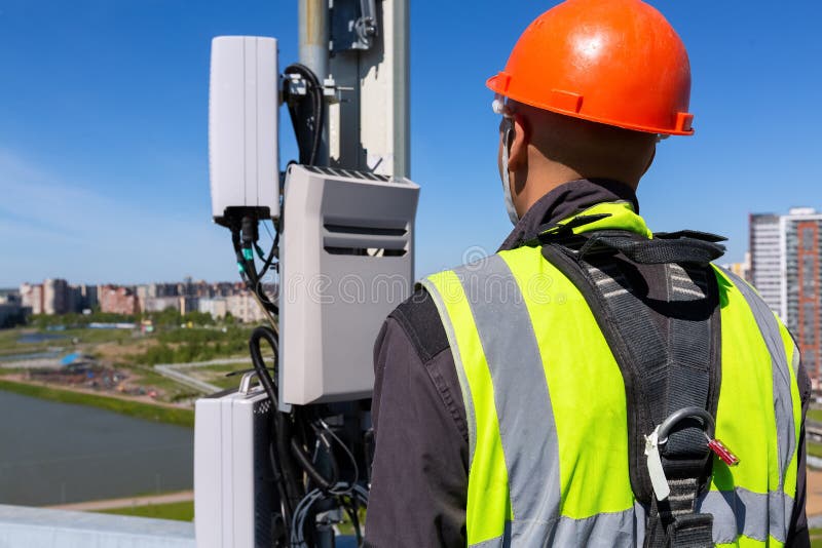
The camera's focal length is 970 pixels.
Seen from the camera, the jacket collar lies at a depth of 1.31 m.
